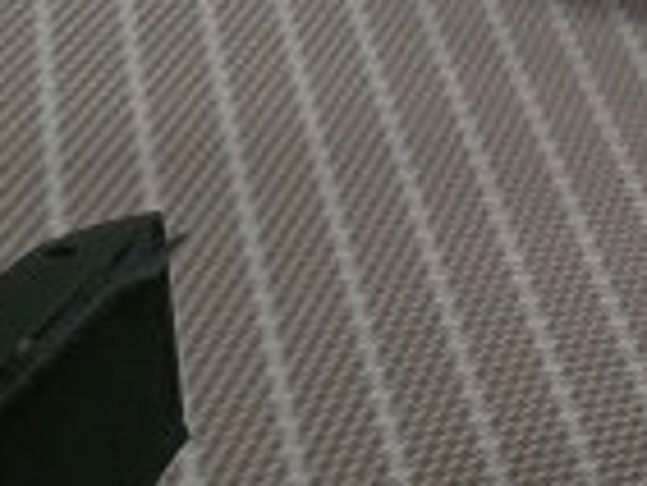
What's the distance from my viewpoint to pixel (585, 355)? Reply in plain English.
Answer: Looking through the camera, pixel (585, 355) is about 5.7 inches away.
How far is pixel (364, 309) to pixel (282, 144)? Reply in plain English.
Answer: The real-world distance between pixel (364, 309) and pixel (282, 144) is approximately 1.2 inches.
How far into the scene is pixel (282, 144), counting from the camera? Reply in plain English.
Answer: Pixel (282, 144) has a depth from the camera of 6.3 inches.
